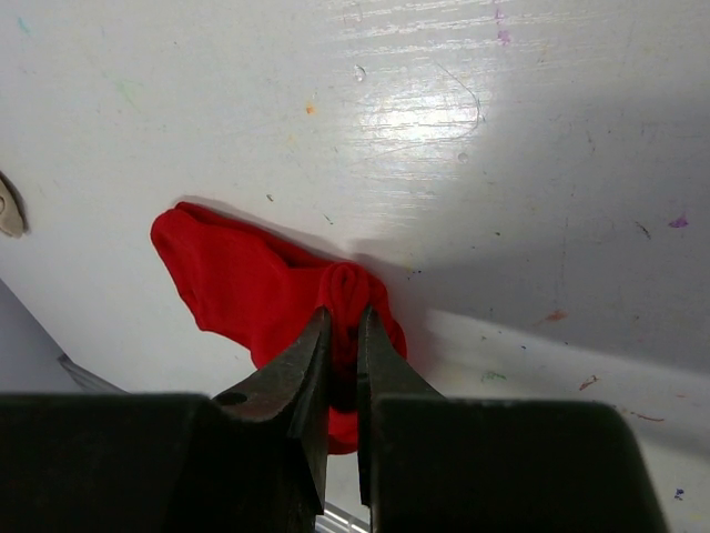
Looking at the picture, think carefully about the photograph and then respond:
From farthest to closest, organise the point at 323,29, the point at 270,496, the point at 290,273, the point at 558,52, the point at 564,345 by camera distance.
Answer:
the point at 290,273
the point at 564,345
the point at 323,29
the point at 558,52
the point at 270,496

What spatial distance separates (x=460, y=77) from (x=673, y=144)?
0.046 m

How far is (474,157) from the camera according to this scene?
0.109 metres

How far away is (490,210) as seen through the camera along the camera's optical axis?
0.381 feet

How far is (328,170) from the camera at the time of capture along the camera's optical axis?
138mm

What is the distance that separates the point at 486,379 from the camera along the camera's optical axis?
15.8 centimetres

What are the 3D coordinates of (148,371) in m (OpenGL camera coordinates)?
(-0.201, -0.100, -0.405)

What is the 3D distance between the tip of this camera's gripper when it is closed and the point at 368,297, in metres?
0.010

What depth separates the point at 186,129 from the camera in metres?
0.162

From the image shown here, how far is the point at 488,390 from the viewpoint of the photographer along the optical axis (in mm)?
162

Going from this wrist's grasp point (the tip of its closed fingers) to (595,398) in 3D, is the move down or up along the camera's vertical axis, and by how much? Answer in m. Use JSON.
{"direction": "down", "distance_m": 0.024}

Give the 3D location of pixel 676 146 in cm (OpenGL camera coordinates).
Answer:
(6.2, 2.3, -8.5)

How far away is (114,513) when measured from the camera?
2.9cm

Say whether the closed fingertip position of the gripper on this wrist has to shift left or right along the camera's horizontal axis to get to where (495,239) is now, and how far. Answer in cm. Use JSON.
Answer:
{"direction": "right", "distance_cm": 4.2}

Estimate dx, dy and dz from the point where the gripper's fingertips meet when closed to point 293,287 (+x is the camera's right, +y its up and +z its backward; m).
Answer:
(-0.020, 0.010, -0.011)

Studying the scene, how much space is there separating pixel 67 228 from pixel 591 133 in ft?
1.045

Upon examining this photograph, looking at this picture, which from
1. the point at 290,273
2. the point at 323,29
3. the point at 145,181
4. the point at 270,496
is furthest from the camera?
the point at 145,181

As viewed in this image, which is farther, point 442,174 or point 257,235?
point 257,235

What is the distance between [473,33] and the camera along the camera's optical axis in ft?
0.304

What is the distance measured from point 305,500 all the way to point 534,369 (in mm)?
100

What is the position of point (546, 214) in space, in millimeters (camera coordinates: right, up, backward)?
(46, 12, -109)

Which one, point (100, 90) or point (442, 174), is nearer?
point (442, 174)

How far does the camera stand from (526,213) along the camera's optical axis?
0.365ft

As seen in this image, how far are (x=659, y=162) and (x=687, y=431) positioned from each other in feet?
0.280

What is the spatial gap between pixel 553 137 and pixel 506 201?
0.021 m

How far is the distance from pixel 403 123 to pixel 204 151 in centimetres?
8.7

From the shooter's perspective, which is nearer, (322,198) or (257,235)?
(322,198)
